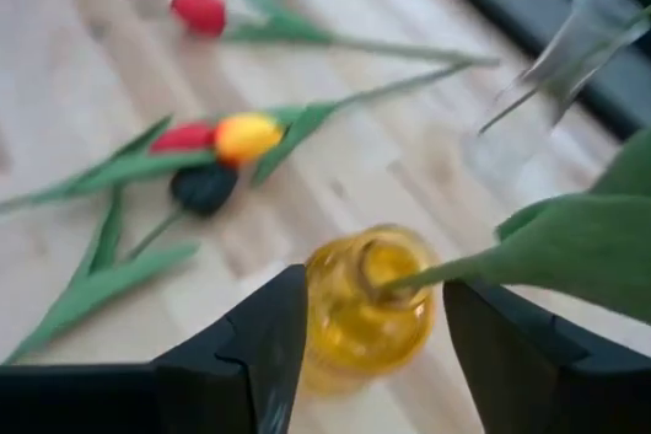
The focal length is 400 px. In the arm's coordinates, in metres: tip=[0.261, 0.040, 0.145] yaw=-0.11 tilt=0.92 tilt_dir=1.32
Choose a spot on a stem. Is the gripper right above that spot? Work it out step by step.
Stem: pixel (432, 277)
Spot straight below the gripper: (342, 330)
Gap right in the image ≈ 0.014 m
Gap up in the image ≈ 0.001 m
Image right, in the arm's axes = (cos(yaw), sin(yaw)) = (cos(-0.11), sin(-0.11)) = (0.994, -0.110)
Image up, in the arm's axes = (-sin(yaw), cos(yaw)) = (0.110, 0.994)
Move = gap right × image right + gap up × image up = 0.014 × (0.994, -0.110) + 0.001 × (0.110, 0.994) = (0.014, -0.001) m
Target = tip + move = (0.261, 0.040) + (0.014, -0.001) = (0.275, 0.039) m
Distance to move = √(0.014² + (-0.001)²) = 0.014 m
Lined up (within 0.02 m)? 0.014 < 0.02, so yes
